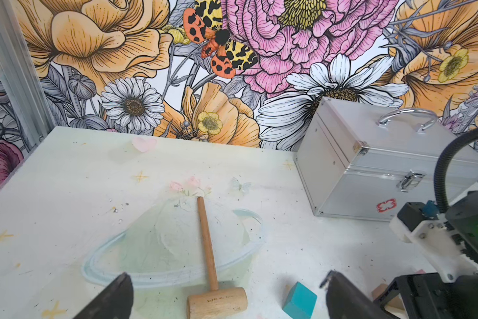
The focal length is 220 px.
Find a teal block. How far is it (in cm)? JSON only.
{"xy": [299, 304], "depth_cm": 28.1}
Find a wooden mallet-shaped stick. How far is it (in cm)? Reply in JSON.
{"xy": [216, 304], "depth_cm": 26.8}
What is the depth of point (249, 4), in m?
0.384
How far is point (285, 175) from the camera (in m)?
0.501
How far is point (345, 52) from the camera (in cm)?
44.5
